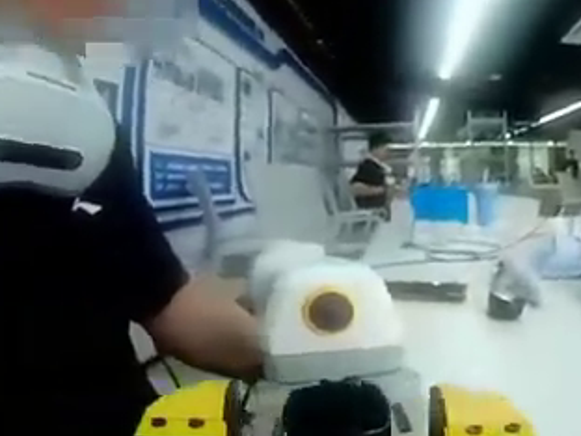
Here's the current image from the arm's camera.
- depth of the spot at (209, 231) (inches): 75.5
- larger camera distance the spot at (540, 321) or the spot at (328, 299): spot at (540, 321)
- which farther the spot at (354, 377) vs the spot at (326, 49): spot at (326, 49)
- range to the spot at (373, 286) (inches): 8.1
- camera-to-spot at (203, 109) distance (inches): 92.1
